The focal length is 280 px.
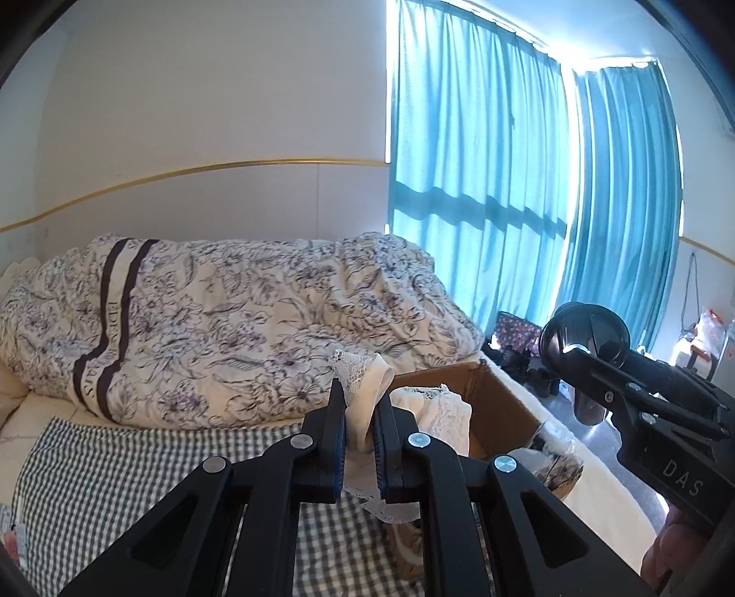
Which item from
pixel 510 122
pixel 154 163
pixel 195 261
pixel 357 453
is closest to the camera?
pixel 357 453

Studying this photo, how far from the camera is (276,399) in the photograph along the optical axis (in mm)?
524

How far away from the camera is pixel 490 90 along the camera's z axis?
3.797 feet

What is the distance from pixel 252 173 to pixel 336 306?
2.658ft

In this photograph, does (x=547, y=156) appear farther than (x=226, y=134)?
Yes

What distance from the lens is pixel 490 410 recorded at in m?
0.43

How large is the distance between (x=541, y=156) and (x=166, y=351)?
223.4 cm

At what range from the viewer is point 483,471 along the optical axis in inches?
2.53

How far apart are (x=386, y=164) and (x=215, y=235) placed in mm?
851

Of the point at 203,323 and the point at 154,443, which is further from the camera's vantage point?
the point at 203,323

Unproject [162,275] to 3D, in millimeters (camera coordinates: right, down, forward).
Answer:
(-582, -120, 701)

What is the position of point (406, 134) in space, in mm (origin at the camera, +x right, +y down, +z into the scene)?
(252, -912, 1208)

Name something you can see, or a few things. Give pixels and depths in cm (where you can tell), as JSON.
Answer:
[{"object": "floral duvet", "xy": [229, 331], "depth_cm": 65.1}, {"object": "white lace-edged cloth", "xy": [367, 381]}, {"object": "box", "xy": [496, 404], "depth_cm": 41.3}]

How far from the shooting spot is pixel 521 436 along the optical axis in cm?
34.8

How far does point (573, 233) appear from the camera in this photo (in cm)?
165.5

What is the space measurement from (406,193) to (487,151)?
0.60m

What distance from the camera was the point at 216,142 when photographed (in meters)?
0.97

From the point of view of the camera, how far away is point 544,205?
1.55 meters
